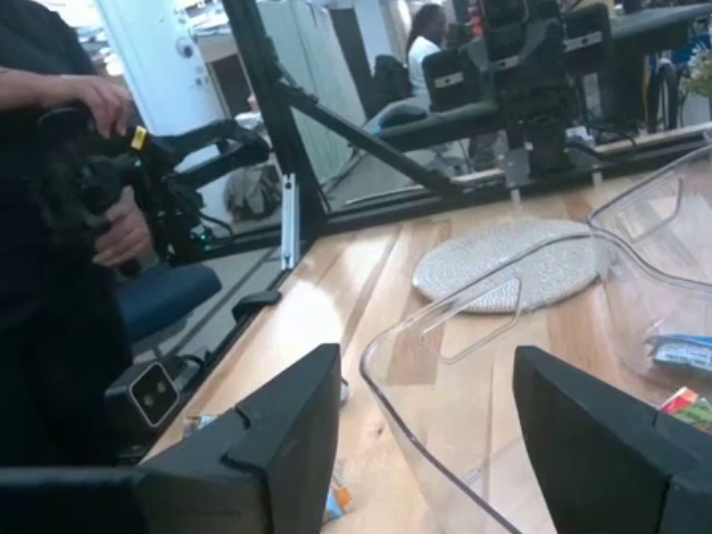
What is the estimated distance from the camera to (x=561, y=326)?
0.41 meters

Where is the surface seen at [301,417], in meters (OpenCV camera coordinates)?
(-0.008, 0.021, 0.073)

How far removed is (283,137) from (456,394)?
1.687 ft

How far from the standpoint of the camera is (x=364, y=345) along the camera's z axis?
476 millimetres

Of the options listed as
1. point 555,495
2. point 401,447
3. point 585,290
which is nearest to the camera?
point 555,495

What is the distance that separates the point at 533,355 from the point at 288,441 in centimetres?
5.3

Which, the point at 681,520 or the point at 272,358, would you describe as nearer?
the point at 681,520

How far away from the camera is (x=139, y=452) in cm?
42.9

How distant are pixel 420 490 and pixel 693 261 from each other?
11.79 inches

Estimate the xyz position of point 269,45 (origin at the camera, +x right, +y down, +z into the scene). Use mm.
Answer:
(-118, -304, 719)

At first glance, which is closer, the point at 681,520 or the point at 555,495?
the point at 681,520

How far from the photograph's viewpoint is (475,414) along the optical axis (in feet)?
1.15

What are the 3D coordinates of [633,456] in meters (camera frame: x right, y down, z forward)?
(0.035, 0.024, 0.063)

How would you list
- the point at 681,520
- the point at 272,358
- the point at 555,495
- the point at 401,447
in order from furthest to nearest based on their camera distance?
the point at 272,358
the point at 401,447
the point at 555,495
the point at 681,520

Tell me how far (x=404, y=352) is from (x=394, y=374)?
2.8 cm

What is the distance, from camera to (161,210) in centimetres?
86.2

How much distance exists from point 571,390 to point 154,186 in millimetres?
847

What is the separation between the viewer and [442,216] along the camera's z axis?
2.431ft

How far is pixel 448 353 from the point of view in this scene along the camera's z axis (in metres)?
0.42

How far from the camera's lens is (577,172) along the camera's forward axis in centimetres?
67.7

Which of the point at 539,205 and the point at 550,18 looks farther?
the point at 539,205

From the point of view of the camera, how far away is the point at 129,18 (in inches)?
143.65

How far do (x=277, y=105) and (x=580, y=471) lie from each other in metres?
0.73
